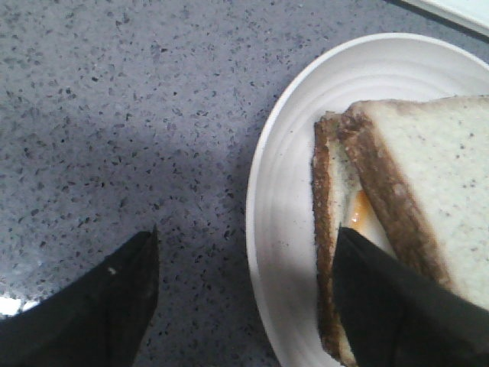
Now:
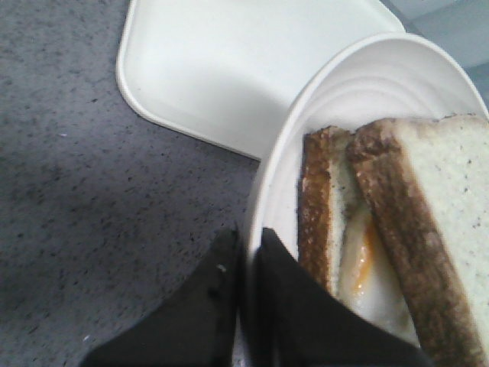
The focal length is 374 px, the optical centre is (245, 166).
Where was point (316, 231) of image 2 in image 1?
moved
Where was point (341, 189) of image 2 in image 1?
moved
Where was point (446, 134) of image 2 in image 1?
moved
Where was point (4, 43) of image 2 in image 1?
out of view
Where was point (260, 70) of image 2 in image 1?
out of view
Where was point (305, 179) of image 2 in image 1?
moved
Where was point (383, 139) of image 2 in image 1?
moved
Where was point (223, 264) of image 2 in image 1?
on the gripper
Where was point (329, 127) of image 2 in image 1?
moved
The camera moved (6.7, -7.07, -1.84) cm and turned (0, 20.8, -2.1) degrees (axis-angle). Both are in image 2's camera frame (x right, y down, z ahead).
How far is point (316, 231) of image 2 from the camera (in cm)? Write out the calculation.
Match in image 1: it moved, so can't triangulate
Depth ~ 16.1 cm
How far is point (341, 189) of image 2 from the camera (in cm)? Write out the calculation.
Match in image 1: it moved, so can't triangulate
Depth ~ 16.7 cm
